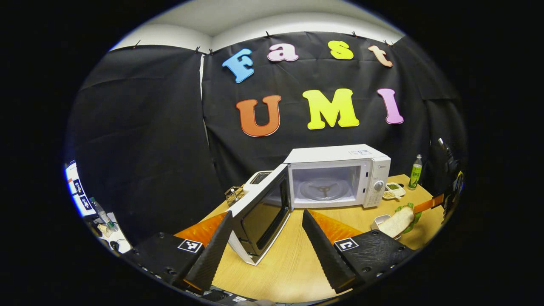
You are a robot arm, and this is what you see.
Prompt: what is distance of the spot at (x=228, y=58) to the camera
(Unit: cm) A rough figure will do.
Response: About 77 cm.

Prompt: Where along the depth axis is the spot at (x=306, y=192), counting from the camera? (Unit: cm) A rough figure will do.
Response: It's roughly 58 cm from the lens.

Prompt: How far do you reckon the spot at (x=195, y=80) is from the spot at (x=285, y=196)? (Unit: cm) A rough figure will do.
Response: About 104 cm apart.

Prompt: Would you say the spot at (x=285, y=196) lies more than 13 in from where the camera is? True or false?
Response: True.

